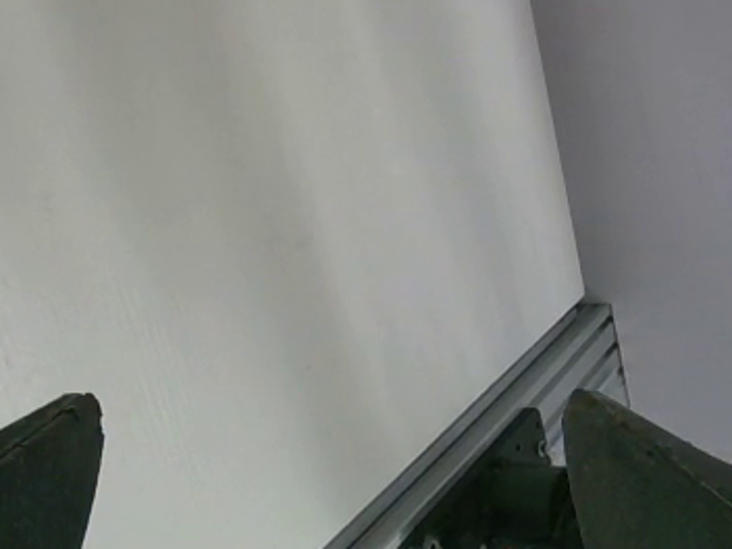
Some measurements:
What's farther from the viewpoint: point (541, 377) or point (59, 15)? -> Point (541, 377).
What's farther from the viewpoint: point (319, 229) or point (622, 452)? -> Point (319, 229).
What's farther from the viewpoint: point (256, 63) or point (94, 46)? -> Point (256, 63).
the depth at point (248, 123)? Report lengths in m. -> 0.445 meters.
How far is point (319, 229) away from point (248, 123)? Report lengths in m. -> 0.079 meters.
